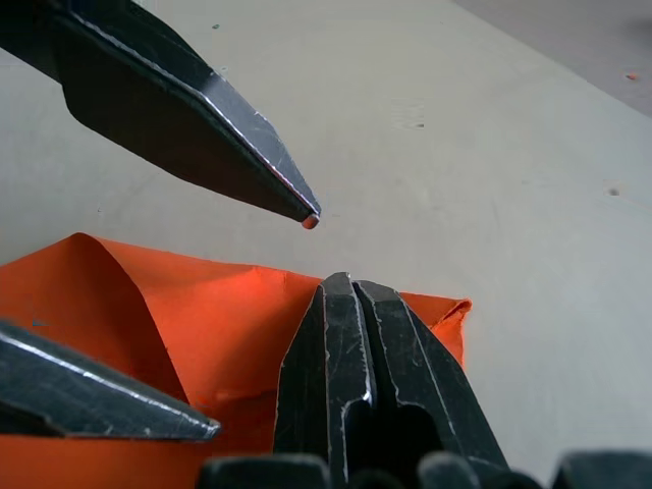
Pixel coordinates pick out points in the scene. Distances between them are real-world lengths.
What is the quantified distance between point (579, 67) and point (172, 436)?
23.9cm

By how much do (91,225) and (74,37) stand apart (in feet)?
0.211

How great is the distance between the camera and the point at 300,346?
69 millimetres

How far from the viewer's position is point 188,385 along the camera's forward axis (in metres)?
0.089

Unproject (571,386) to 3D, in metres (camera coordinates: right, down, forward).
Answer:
(0.060, 0.036, 0.097)

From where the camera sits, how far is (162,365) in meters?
0.092

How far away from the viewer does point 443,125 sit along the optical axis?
0.160 m

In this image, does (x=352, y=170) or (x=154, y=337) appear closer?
(x=154, y=337)

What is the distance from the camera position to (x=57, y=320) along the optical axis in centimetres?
9.5

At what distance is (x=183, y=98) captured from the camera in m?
0.068

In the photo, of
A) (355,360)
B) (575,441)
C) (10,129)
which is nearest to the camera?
(355,360)

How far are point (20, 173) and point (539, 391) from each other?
164 mm

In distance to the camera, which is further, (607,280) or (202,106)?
(607,280)

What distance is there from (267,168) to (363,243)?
48mm

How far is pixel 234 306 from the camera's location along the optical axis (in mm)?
100

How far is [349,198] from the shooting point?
13.0cm

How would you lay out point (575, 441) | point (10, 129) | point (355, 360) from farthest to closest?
point (10, 129) → point (575, 441) → point (355, 360)

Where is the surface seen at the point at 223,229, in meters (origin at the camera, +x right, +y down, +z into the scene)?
(-0.030, -0.003, 0.115)

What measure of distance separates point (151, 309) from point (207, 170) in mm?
37

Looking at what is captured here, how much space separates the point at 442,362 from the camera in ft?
0.215

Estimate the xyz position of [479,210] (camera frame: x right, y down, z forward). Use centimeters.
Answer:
(5.1, -1.0, 13.3)

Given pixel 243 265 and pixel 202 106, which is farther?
pixel 243 265

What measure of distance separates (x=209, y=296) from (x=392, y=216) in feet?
0.202
